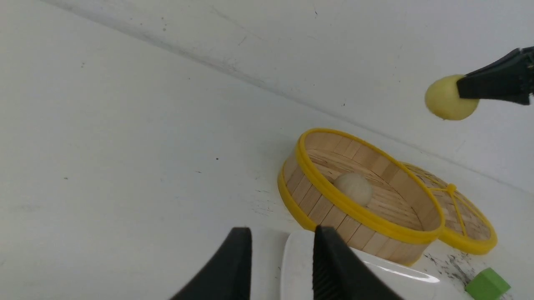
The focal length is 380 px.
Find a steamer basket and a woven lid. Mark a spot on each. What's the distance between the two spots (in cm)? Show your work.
Steamer basket: pixel (390, 228), depth ≈ 43.6 cm
Woven lid: pixel (469, 234), depth ≈ 61.6 cm
Difference across the image ≈ 19.2 cm
Depth difference = 61.6 - 43.6 = 18.0 cm
Distance = √(difference across the image² + depth difference²) = √(19.2² + 18.0²) = 26.3 cm
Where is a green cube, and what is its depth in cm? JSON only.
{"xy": [488, 286], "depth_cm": 49.5}
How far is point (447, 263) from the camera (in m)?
0.547
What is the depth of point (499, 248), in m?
0.673
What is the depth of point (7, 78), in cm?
44.5
